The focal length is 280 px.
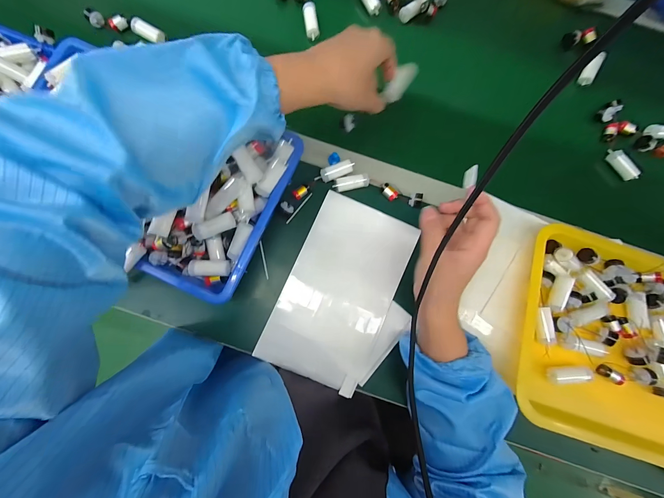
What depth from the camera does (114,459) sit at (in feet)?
0.563

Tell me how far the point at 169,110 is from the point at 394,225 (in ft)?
1.004

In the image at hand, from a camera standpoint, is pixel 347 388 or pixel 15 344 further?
pixel 347 388

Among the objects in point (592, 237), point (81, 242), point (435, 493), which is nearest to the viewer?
point (81, 242)

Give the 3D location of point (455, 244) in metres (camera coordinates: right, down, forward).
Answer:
(0.137, -0.005, 0.314)

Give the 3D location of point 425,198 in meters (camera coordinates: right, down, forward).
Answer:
(0.139, -0.075, 0.425)

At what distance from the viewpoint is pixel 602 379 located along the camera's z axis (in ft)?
1.229

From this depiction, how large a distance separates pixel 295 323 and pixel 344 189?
0.690 ft

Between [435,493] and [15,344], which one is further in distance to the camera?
[435,493]

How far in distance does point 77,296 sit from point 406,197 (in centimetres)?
38.8

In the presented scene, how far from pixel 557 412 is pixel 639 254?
24.1 centimetres

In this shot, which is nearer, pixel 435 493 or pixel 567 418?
pixel 435 493

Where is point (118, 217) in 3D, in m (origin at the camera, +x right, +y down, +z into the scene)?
(-0.158, -0.023, 0.211)

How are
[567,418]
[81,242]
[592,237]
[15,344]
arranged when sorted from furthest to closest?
[592,237], [567,418], [81,242], [15,344]

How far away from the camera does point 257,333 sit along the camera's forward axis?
403mm

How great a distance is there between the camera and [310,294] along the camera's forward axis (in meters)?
0.411

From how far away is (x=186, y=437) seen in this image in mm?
201

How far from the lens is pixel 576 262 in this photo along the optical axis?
39.4cm

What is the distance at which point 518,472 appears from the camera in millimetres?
346

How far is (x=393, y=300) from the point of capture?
1.359ft

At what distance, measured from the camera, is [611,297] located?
15.36 inches

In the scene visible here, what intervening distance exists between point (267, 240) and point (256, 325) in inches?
4.82

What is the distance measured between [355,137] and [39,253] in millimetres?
543
